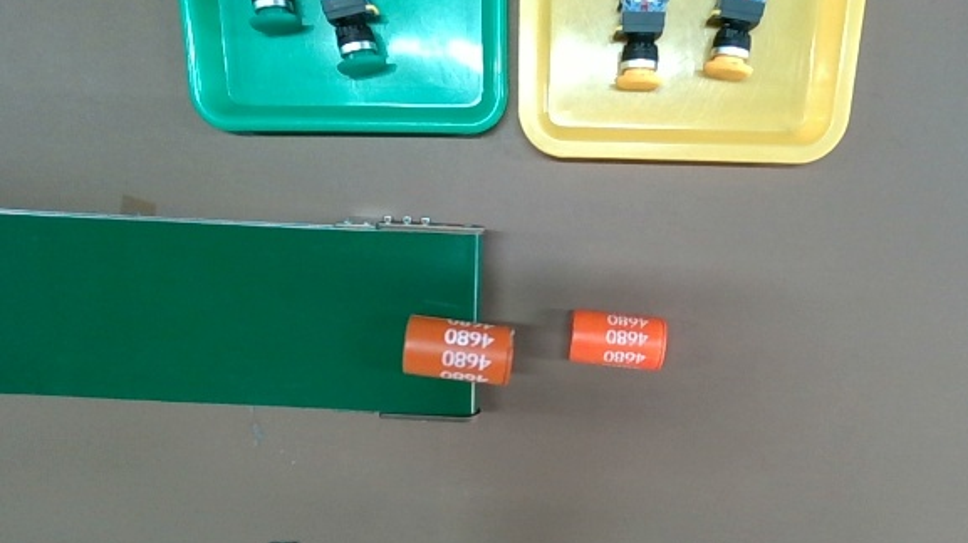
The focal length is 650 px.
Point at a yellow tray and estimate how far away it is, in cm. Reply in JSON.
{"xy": [671, 143], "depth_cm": 53.0}
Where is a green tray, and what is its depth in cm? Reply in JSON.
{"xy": [354, 111], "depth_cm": 53.1}
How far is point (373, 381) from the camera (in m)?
0.526
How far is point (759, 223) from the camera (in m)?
0.566
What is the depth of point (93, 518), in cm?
64.0
